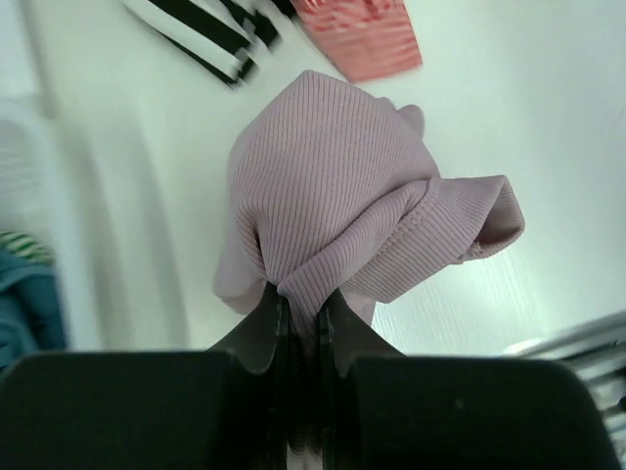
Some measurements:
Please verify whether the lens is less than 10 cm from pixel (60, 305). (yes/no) no
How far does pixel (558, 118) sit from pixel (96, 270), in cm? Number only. 48.6
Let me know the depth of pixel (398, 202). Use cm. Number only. 12.1
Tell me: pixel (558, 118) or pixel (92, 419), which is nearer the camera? pixel (92, 419)
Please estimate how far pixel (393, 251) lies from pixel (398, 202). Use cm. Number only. 1.6
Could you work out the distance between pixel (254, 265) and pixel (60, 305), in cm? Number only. 27.8
